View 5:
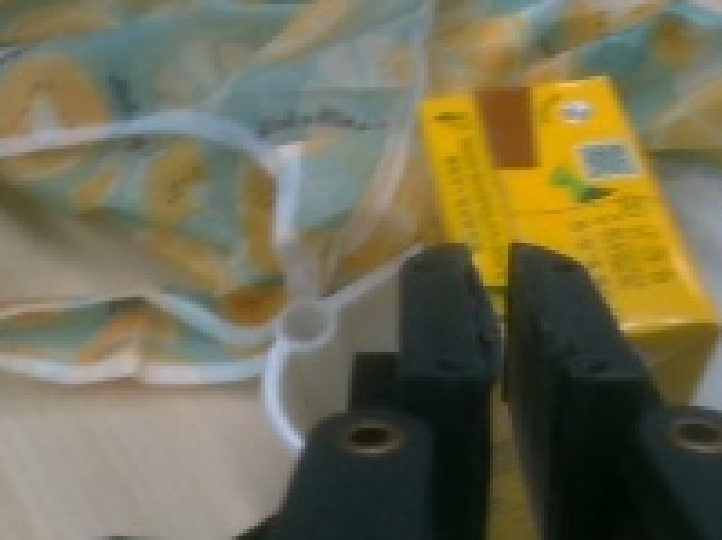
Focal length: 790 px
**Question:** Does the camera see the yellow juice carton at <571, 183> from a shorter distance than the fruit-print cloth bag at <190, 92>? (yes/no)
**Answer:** Yes

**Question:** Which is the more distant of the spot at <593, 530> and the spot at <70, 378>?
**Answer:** The spot at <70, 378>

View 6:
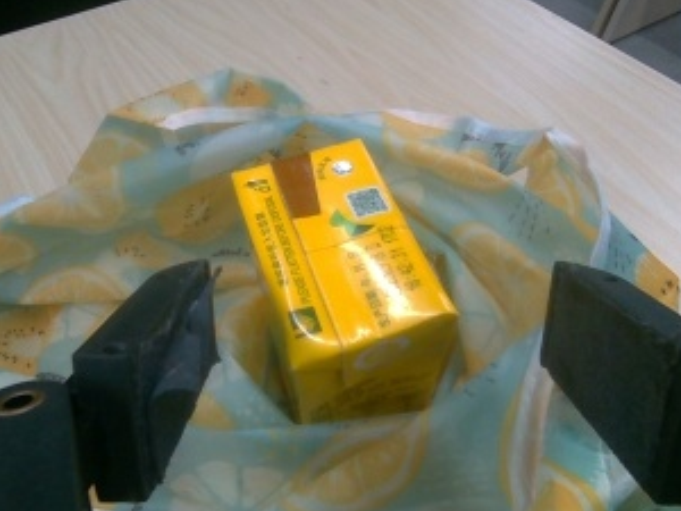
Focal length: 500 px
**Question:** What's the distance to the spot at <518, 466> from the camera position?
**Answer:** Around 125 mm

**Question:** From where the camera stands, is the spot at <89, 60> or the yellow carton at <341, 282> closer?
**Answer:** The yellow carton at <341, 282>

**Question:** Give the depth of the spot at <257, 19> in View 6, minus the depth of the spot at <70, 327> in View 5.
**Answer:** 132 mm

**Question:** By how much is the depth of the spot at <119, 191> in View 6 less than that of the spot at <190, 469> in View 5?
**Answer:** 33 mm

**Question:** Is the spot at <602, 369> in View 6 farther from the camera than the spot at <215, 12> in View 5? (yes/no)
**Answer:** No

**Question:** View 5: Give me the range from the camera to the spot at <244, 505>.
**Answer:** Around 221 mm

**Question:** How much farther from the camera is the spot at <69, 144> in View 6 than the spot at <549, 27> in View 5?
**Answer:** 67 mm

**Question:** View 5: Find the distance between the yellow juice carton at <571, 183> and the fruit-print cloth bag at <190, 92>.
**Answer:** Around 153 mm

